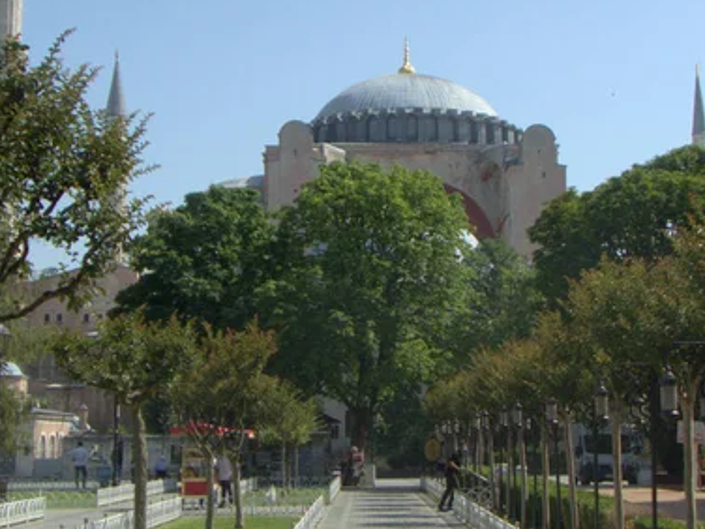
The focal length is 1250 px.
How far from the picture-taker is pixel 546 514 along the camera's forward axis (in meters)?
19.8

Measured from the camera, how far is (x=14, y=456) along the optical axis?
143 ft

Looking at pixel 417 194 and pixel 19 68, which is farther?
pixel 417 194

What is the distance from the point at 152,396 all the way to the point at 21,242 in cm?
616

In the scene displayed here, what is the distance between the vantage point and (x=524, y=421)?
22023mm

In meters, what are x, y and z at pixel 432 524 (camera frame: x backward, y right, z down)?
(-24.95, 1.59, 5.19)

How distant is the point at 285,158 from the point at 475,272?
95.6 ft

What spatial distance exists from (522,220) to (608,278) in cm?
5321

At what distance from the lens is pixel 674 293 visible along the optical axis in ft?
40.0

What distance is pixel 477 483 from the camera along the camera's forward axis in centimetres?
3175

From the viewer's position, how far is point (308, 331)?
121 feet

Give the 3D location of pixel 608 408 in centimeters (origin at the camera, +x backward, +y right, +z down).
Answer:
(-1661, 342, 192)

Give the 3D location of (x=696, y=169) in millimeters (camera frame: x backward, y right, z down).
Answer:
(-35844, 9970, -2744)

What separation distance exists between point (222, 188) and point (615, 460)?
27.8m

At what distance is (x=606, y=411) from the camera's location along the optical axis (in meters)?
16.2

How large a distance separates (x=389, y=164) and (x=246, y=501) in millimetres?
43251

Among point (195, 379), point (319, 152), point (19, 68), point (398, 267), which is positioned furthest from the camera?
point (319, 152)

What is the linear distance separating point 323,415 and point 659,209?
20.5 metres

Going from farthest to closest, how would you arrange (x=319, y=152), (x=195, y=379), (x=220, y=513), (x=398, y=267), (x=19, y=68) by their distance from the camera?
(x=319, y=152), (x=398, y=267), (x=220, y=513), (x=195, y=379), (x=19, y=68)

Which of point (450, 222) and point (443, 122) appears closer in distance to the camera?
point (450, 222)

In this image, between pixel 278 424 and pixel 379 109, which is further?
pixel 379 109

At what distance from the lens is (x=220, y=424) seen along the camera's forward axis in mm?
20906

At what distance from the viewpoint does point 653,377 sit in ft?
45.6
